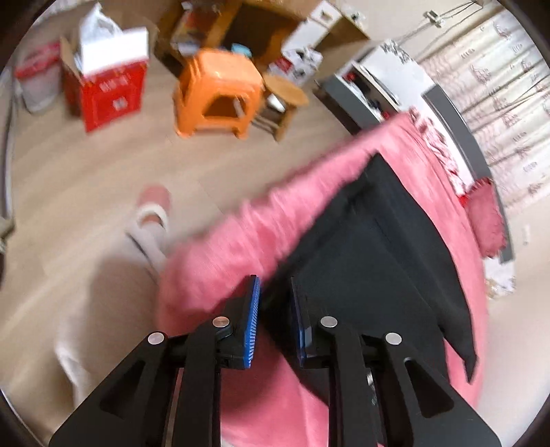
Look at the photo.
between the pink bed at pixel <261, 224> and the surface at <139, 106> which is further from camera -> The surface at <139, 106>.
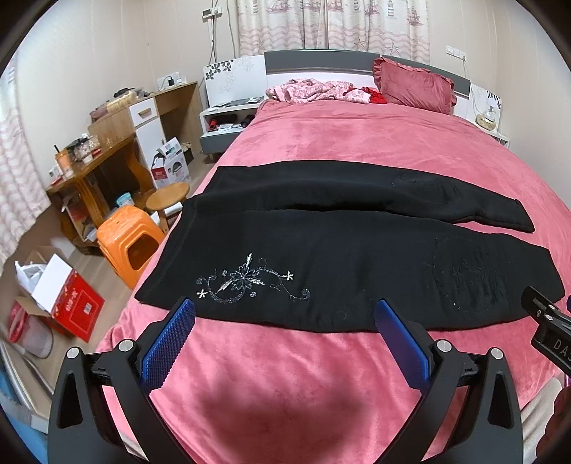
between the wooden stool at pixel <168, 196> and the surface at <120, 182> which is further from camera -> The surface at <120, 182>.
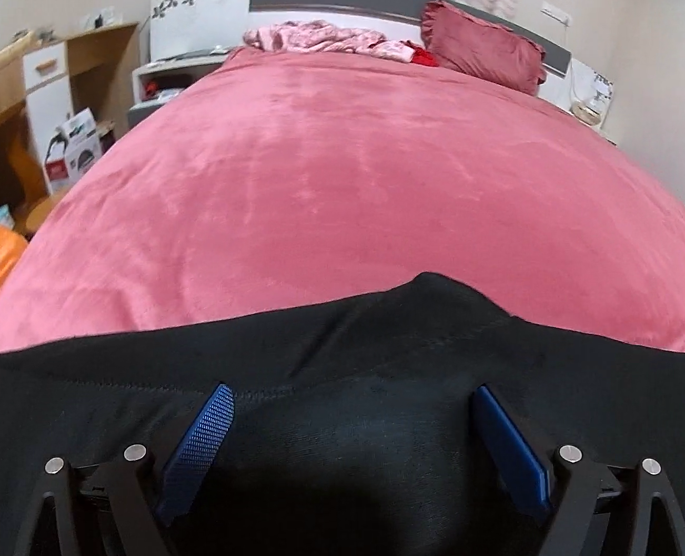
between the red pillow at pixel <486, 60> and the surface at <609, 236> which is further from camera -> The red pillow at pixel <486, 60>.
